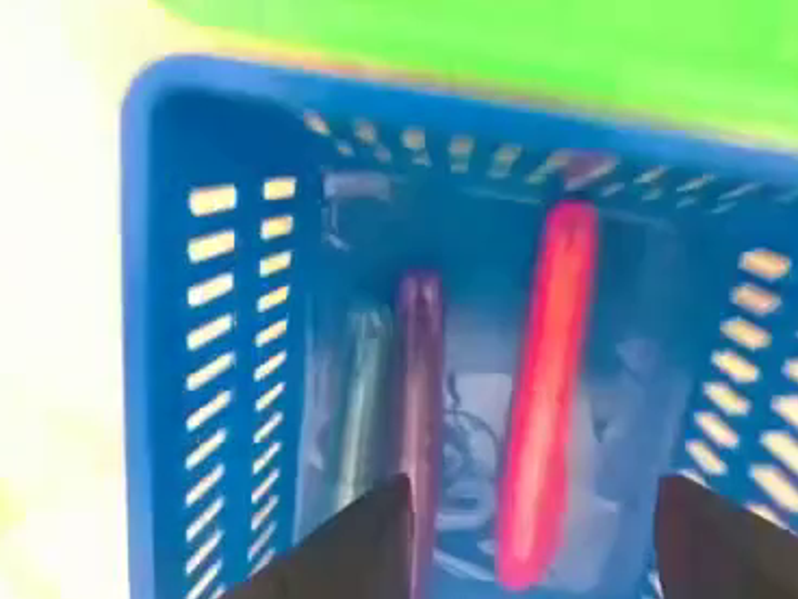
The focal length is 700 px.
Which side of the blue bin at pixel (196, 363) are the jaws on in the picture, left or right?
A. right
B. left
A
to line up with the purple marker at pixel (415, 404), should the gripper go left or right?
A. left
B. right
A
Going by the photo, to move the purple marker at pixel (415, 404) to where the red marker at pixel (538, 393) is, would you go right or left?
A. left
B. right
B
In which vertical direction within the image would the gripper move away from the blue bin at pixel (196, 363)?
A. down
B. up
A
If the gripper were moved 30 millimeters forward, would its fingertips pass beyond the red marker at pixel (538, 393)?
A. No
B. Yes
A
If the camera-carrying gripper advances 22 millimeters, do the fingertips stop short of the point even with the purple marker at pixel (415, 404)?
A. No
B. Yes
B
